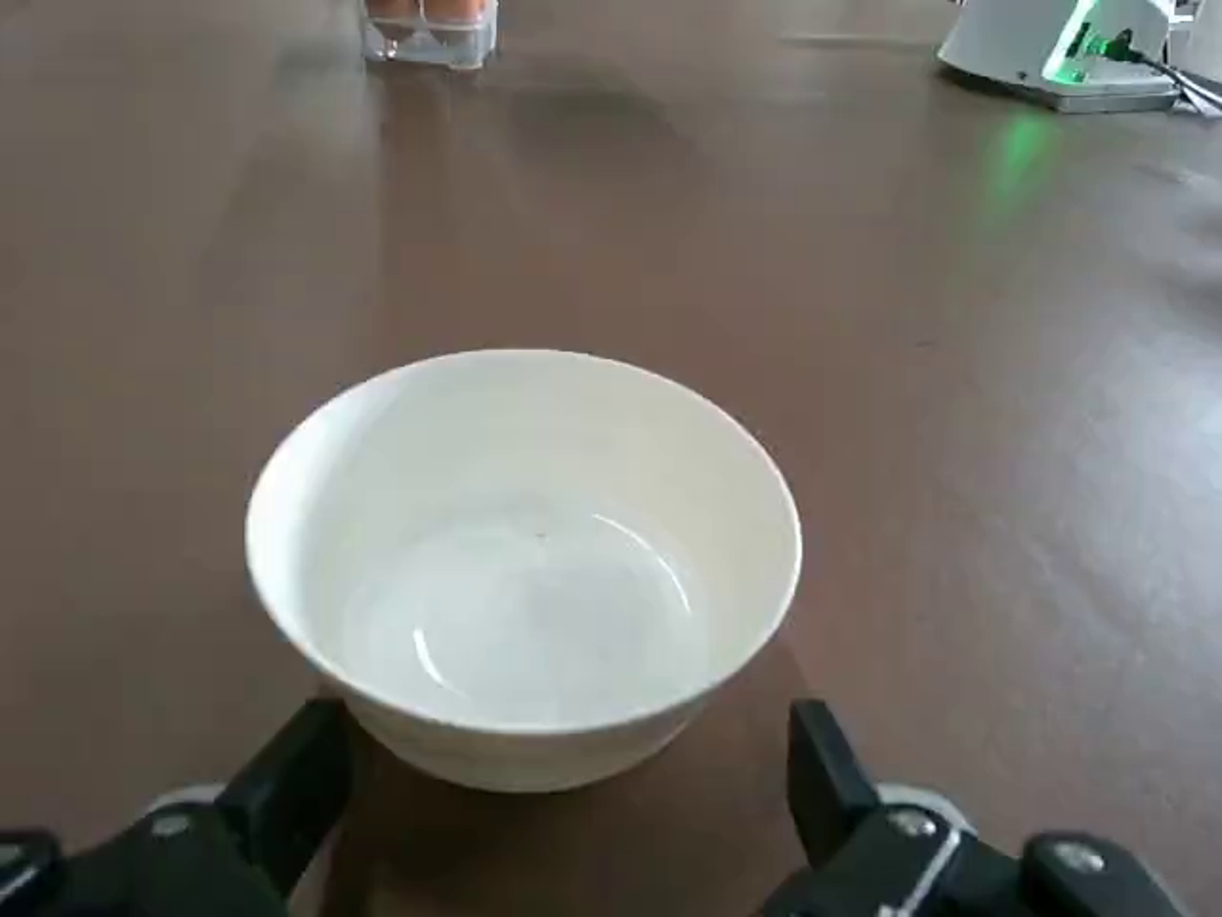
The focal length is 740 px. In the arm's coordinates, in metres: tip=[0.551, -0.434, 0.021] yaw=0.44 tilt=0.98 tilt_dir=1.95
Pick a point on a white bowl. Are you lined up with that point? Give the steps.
White bowl: pixel (527, 549)
Going straight down, the gripper lands at: (571, 761)
Offset right in the picture ≈ -0.016 m
Offset up in the picture ≈ 0.058 m
Picture right, in the arm's axes = (cos(yaw), sin(yaw)) = (cos(0.44), sin(0.44)) = (0.905, 0.426)
Picture up, in the arm's axes = (-sin(yaw), cos(yaw)) = (-0.426, 0.905)
Move = offset right × picture right + offset up × picture up = -0.016 × (0.905, 0.426) + 0.058 × (-0.426, 0.905) = (-0.039, 0.046) m
Goal = tip + move = (0.551, -0.434) + (-0.039, 0.046) = (0.512, -0.388) m
Length of the move = √((-0.039)² + 0.046²) = 0.060 m
Lined up (within 0.02 m)? 0.060 ≥ 0.02, so no
